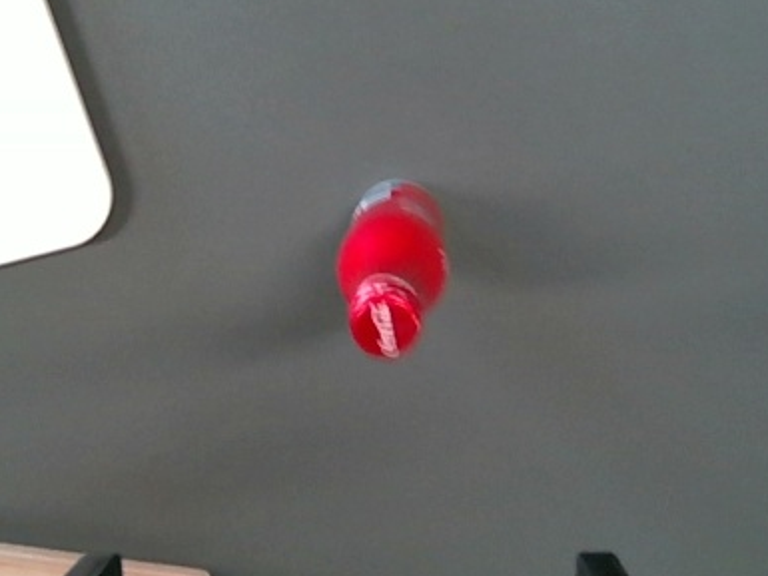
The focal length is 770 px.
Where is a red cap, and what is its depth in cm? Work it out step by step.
Location: (384, 303)
Edges: (385, 276), (385, 357)
Apparent size = 357 − 276 = 81 px
Real size ≈ 3.1 cm
Distance = focal length × real size / apparent size = 770 × 3.1 / 81 = 29.5 cm
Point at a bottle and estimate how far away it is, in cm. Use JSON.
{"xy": [391, 262], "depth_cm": 31.4}
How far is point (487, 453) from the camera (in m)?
0.48
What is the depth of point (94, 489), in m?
0.49
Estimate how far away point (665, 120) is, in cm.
42.3
